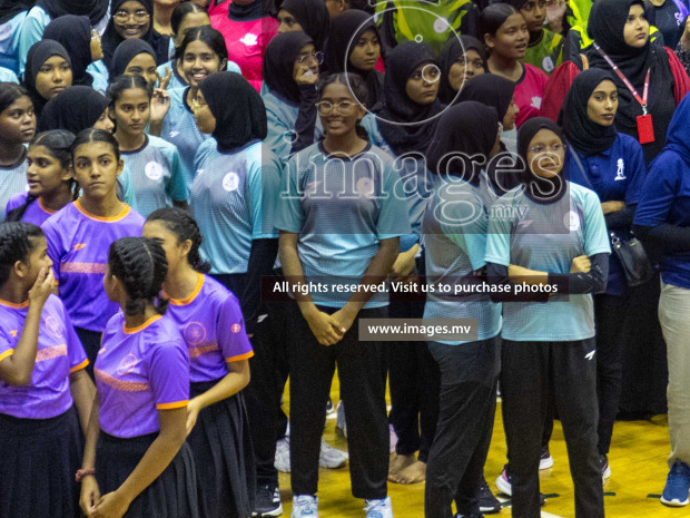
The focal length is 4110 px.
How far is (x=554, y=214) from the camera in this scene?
47.3ft

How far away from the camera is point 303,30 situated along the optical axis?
16.9m

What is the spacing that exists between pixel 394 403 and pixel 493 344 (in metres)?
1.88

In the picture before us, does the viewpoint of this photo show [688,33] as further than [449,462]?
Yes

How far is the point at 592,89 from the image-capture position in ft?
51.1

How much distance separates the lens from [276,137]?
16.1m

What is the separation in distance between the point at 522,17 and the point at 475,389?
3209 mm

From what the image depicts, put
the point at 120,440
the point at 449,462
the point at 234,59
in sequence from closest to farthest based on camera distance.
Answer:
the point at 120,440 → the point at 449,462 → the point at 234,59

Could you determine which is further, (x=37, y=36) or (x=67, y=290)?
(x=37, y=36)

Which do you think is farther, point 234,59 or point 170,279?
point 234,59

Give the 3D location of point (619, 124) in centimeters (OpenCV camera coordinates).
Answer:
(111, -54, 1654)

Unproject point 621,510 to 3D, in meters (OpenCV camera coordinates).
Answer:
(1.07, 0.97, 15.90)

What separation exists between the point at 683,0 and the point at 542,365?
4.71m

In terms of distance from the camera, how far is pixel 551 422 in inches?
638

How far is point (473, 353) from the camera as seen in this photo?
14421 millimetres

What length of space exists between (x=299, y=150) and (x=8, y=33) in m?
3.79

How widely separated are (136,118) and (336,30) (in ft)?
8.20

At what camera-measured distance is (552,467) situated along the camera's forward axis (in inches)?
662

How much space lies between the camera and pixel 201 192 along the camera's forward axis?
15424 millimetres

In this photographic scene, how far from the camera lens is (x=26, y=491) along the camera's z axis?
12.4m

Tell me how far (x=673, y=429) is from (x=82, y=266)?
3129mm

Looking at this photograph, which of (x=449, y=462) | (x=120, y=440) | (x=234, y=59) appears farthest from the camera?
(x=234, y=59)

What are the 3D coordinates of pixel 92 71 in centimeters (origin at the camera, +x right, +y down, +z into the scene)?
(-108, -80, 1766)
